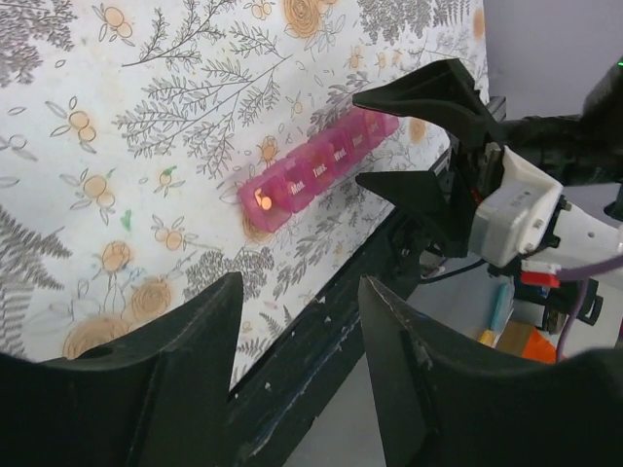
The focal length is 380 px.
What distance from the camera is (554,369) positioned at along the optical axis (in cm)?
3.8

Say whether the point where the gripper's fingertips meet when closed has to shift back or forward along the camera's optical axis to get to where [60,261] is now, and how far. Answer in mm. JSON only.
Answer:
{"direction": "forward", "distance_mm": 62}

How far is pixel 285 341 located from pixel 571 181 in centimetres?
27.4

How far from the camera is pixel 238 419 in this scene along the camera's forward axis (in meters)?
0.337

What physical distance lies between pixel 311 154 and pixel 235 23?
109 mm

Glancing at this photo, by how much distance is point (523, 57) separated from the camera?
0.588m

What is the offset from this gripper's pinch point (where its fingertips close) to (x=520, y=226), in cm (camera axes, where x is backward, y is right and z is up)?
(-6.8, 12.6, 2.4)

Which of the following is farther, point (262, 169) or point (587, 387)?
point (262, 169)

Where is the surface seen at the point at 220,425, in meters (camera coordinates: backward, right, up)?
(-0.110, -0.024, -0.055)

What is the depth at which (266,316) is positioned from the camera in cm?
33.5

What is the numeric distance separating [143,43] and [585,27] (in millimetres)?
596

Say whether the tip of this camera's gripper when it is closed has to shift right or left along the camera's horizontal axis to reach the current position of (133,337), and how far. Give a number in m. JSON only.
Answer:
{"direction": "left", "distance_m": 0.036}

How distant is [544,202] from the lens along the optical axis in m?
0.218

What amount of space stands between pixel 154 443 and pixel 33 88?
0.650ft

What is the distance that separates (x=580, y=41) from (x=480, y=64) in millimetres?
133

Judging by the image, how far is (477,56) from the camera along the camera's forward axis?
557 millimetres

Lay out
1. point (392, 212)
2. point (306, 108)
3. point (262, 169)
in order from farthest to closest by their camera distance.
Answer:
point (392, 212) → point (306, 108) → point (262, 169)

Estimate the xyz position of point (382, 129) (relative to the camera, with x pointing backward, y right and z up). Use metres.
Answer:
(-0.373, 0.076, 0.105)

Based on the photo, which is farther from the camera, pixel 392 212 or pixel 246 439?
pixel 392 212

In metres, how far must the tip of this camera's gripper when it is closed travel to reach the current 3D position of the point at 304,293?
0.220

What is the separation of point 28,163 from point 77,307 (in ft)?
0.277

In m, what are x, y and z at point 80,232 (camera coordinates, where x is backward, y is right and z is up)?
(-0.216, -0.127, 0.003)

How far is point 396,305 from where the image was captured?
10.8 centimetres

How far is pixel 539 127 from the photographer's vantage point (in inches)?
10.90

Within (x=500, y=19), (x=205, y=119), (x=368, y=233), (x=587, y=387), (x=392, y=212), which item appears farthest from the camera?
(x=500, y=19)

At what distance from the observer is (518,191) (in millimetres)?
230
